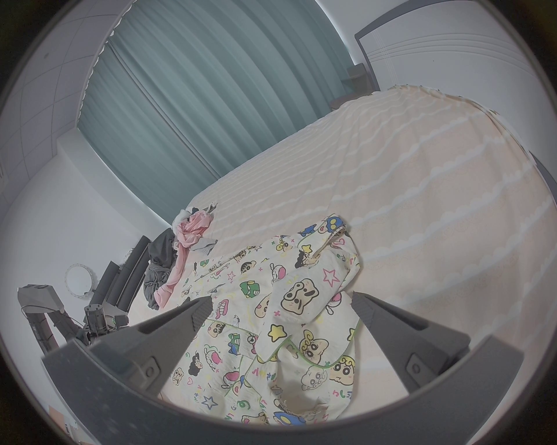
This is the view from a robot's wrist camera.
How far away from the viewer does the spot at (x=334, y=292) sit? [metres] Approximately 0.191 m.
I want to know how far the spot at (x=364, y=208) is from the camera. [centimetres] Approximately 26.9 cm.
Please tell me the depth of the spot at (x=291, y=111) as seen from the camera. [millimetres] Approximately 1122 mm.
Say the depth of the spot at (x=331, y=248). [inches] Approximately 9.7 in.
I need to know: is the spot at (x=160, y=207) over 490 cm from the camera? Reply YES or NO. NO.
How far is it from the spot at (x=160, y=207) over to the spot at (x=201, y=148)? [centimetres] Approximately 145.0 cm.
